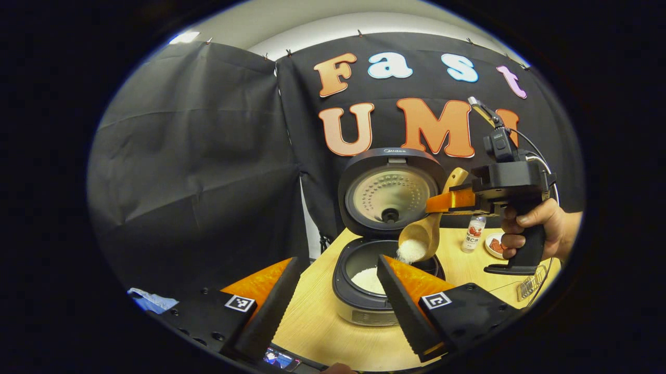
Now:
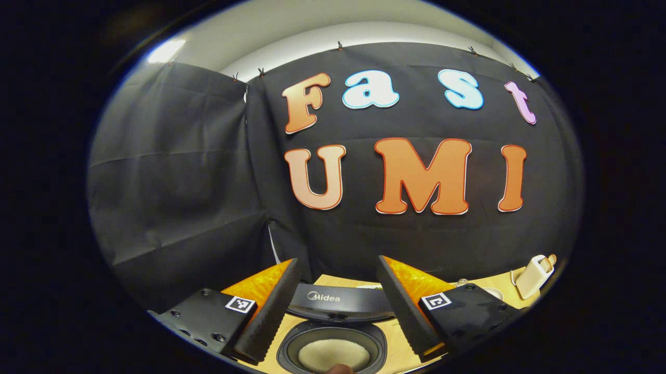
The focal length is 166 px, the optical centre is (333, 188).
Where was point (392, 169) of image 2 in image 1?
[411, 119]
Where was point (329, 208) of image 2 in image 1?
[359, 153]
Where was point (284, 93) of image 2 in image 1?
[315, 68]
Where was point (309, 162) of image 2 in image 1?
[342, 117]
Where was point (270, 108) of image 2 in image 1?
[302, 80]
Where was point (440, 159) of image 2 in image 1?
[447, 114]
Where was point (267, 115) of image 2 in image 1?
[298, 85]
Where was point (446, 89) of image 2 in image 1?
[448, 67]
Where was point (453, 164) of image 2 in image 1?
[458, 118]
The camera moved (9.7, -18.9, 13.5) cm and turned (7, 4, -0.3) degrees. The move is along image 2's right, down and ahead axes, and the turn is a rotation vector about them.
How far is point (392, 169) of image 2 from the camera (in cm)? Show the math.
In image 1: (411, 119)
Lens distortion: too large to triangulate
Estimated depth ≈ 56.9 cm
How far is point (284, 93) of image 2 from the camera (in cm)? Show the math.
In image 1: (315, 68)
Lens distortion: too large to triangulate
Estimated depth ≈ 73.9 cm
